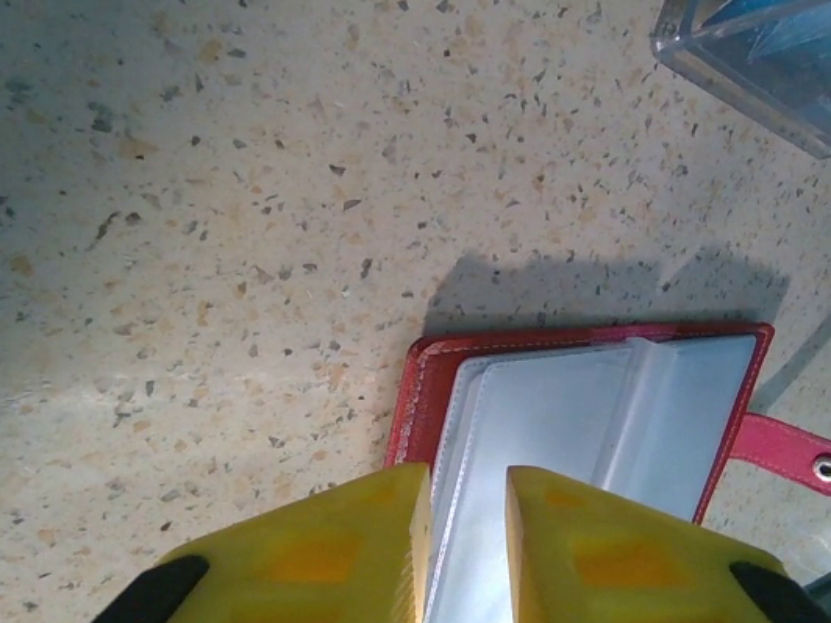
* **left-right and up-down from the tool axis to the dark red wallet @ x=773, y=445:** right by 12.5cm; down by 10.2cm
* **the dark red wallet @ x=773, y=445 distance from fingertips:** 20.2cm
